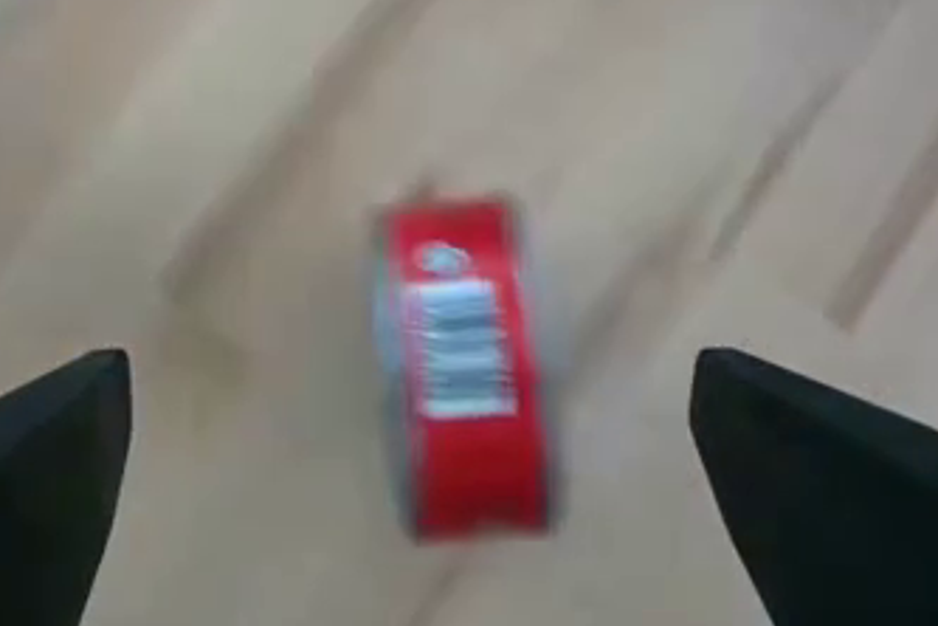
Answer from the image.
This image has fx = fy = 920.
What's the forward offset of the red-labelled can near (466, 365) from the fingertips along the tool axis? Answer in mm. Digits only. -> 72
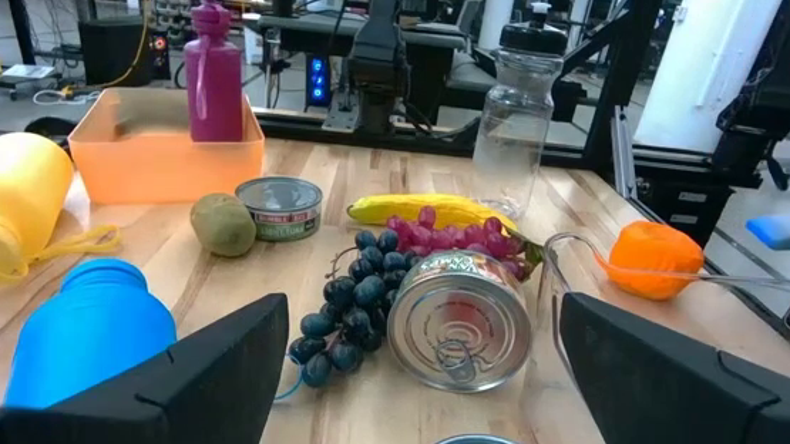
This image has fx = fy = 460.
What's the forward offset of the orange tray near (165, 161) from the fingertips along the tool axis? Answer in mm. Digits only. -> 364
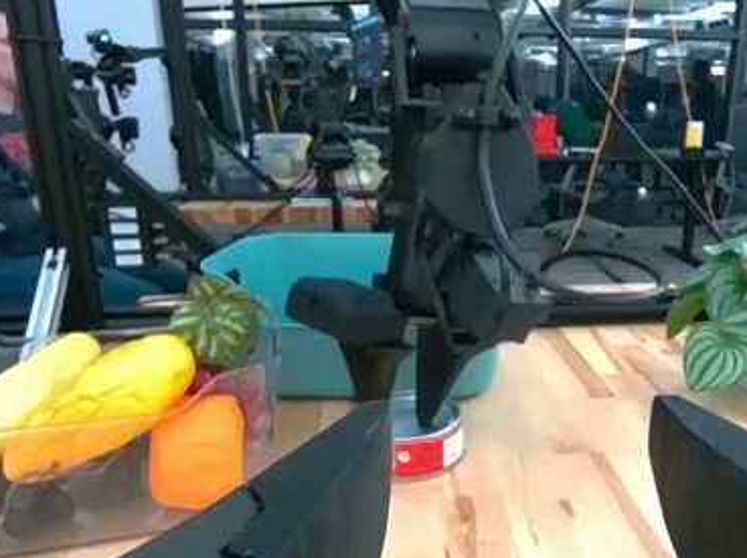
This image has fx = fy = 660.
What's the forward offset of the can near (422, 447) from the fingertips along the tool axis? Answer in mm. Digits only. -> 308
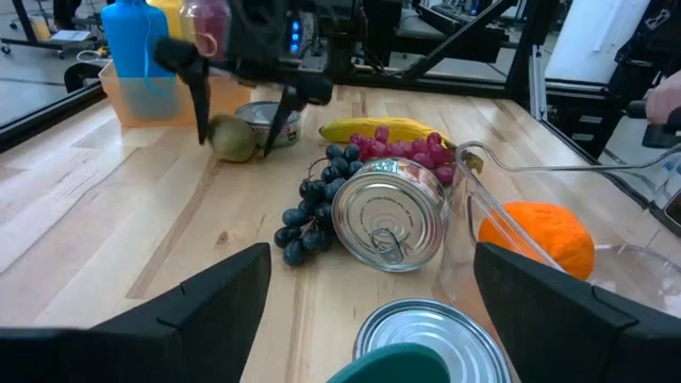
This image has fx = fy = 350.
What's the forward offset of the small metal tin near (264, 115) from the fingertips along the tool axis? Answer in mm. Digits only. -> 350
